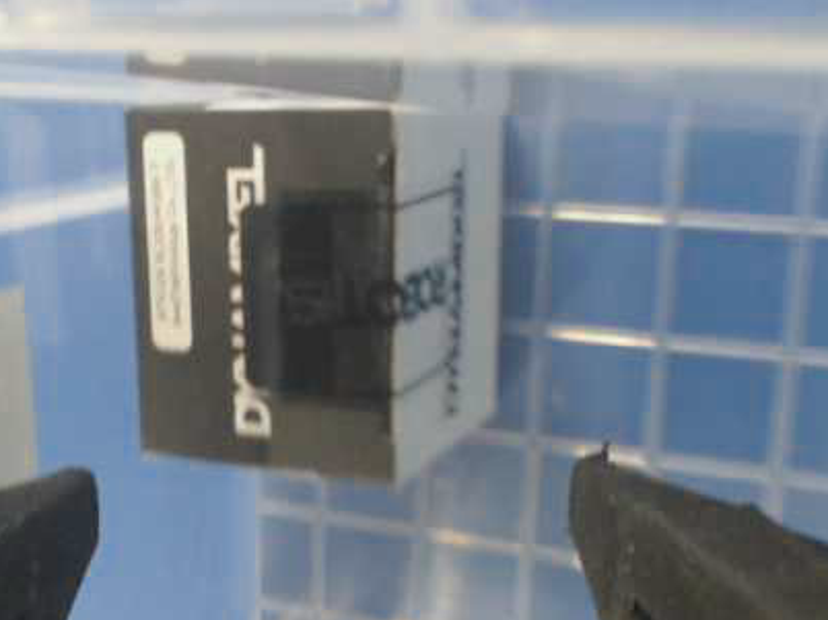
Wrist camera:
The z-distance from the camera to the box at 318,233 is 20.6cm.
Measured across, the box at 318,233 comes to 6.5cm.
